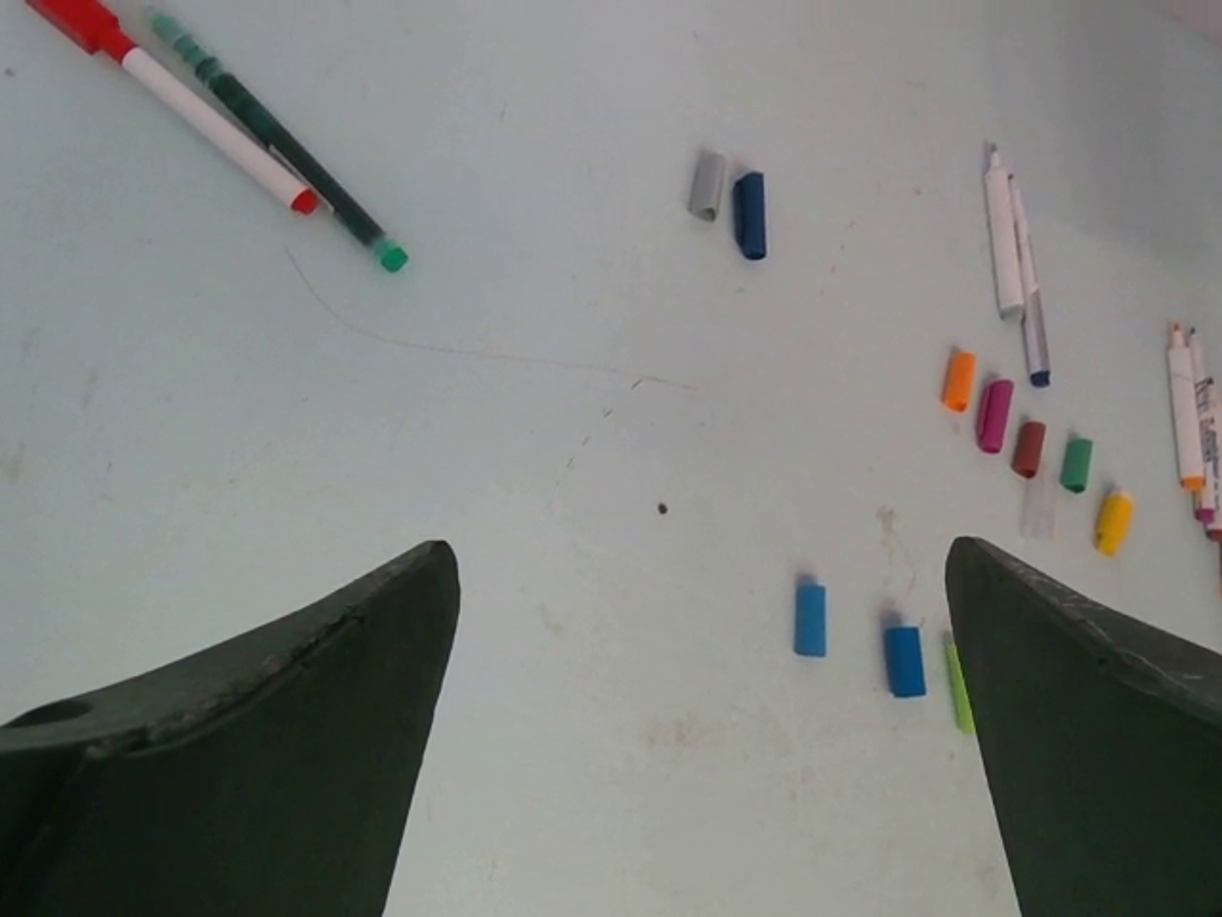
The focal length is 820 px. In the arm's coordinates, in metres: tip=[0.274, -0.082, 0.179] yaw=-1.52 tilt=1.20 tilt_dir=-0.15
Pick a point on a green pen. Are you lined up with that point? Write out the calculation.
Green pen: at (235, 96)
Spot straight below the gripper: (487, 623)
Offset right in the image ≈ -0.104 m
Offset up in the image ≈ 0.178 m
Image right, in the arm's axes = (cos(yaw), sin(yaw)) = (cos(-1.52), sin(-1.52)) = (0.051, -0.999)
Image up, in the arm's axes = (-sin(yaw), cos(yaw)) = (0.999, 0.051)
Move = offset right · image right + offset up · image up = -0.104 · (0.051, -0.999) + 0.178 · (0.999, 0.051) = (0.173, 0.113) m
Target = tip + move = (0.274, -0.082) + (0.173, 0.113) = (0.447, 0.031) m
Length of the move = √(0.173² + 0.113²) = 0.207 m
Lined up (within 0.02 m)? 0.207 ≥ 0.02, so no
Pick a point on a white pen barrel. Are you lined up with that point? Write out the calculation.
White pen barrel: at (140, 65)
Spot straight below the gripper: (487, 623)
Offset right in the image ≈ -0.132 m
Offset up in the image ≈ 0.179 m
Image right, in the arm's axes = (cos(yaw), sin(yaw)) = (cos(-1.52), sin(-1.52)) = (0.051, -0.999)
Image up, in the arm's axes = (-sin(yaw), cos(yaw)) = (0.999, 0.051)
Move = offset right · image right + offset up · image up = -0.132 · (0.051, -0.999) + 0.179 · (0.999, 0.051) = (0.172, 0.141) m
Target = tip + move = (0.274, -0.082) + (0.172, 0.141) = (0.446, 0.059) m
Length of the move = √(0.172² + 0.141²) = 0.222 m
Lined up (within 0.02 m)? 0.222 ≥ 0.02, so no
